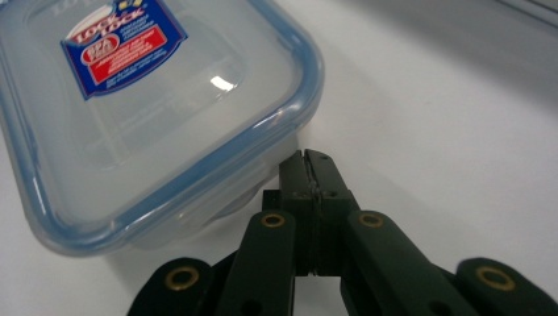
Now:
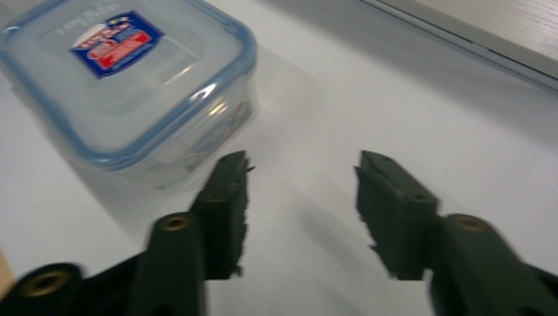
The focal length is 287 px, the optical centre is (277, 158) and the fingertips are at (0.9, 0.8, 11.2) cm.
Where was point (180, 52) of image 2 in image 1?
[206, 71]
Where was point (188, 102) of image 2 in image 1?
[207, 163]
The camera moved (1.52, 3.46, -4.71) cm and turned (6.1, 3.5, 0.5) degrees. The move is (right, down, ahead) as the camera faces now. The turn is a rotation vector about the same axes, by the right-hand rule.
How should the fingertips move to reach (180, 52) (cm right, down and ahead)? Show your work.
Same point in image 1: (206, 71)
Lens distortion: small
Without the rotation = (206, 71) rotated by (-6.1, -3.5, -0.5) degrees = (189, 103)
Disparity in y = 103 - 52 = 51 px
Pixels from centre = 103 - 158 = -55 px
Depth = (focal length * move down - pixels from centre * move ahead) / disparity = (287 * 3.46 - (-55) * (-4.71)) / 51 = (993.02 - 259.05) / 51 = 733.97 / 51 = 14.4 cm
Right of the camera = (x - centre x) * depth / focal length = (180 - 277) * 14.4 / 287 = -4.9 cm
Down from the camera = (y - centre y) * depth / focal length = (52 - 158) * 14.4 / 287 = -5.3 cm
From the fingertips = (right, down, depth) - fingertips = (-4.9, -5.3, 14.4) - (0.9, 0.8, 11.2) = (-5.8, -6.1, 3.2) cm
If I closed now, would that point be between the fingertips? no
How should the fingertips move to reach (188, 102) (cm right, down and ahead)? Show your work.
Same point in image 1: (207, 163)
Lens distortion: small
Without the rotation = (207, 163) rotated by (-6.1, -3.5, -0.5) degrees = (188, 195)
Disparity in y = 195 - 102 = 93 px
Pixels from centre = 195 - 158 = 37 px
Depth = (focal length * move down - pixels from centre * move ahead) / disparity = (287 * 3.46 - 37 * (-4.71)) / 93 = (993.02 - (-174.27)) / 93 = 1167.29 / 93 = 12.6 cm
Right of the camera = (x - centre x) * depth / focal length = (188 - 277) * 12.6 / 287 = -3.9 cm
Down from the camera = (y - centre y) * depth / focal length = (102 - 158) * 12.6 / 287 = -2.5 cm
From the fingertips = (right, down, depth) - fingertips = (-3.9, -2.5, 12.6) - (0.9, 0.8, 11.2) = (-4.8, -3.3, 1.4) cm
If I closed now, would that point be between the fingertips? no
